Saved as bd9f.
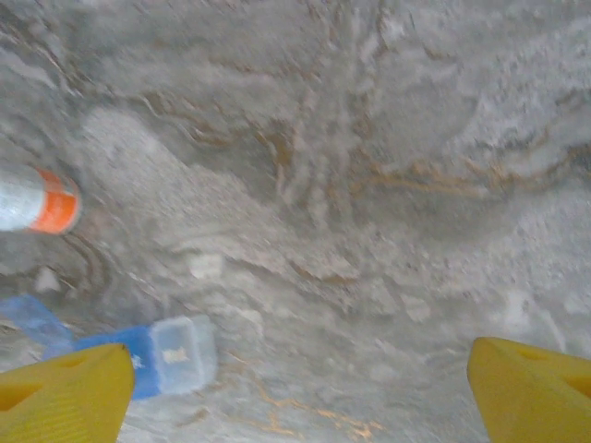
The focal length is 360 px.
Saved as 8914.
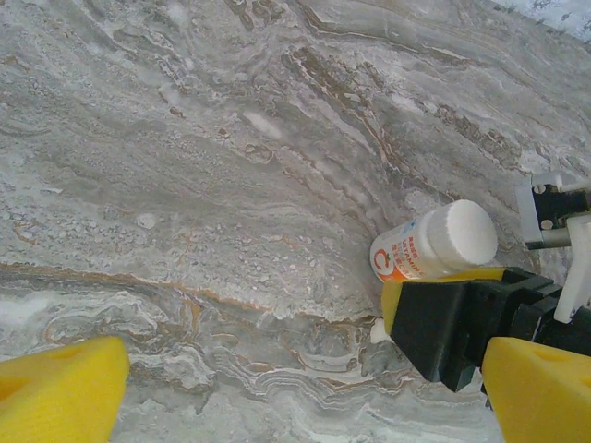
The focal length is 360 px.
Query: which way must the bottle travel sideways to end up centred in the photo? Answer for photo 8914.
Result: left
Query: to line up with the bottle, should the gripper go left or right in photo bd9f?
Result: left
